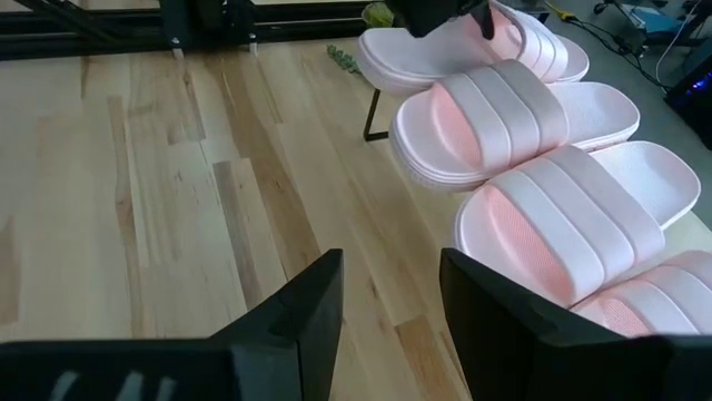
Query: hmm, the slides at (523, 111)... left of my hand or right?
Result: Hmm, right.
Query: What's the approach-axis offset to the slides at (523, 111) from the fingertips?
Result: Approx. 17.8 centimetres.
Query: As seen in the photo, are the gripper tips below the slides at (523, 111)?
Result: Yes.
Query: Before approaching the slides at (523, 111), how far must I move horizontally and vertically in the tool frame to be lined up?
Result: You'd move 10.8 centimetres to the right and 2.3 centimetres up.
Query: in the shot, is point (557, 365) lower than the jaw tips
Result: Yes.
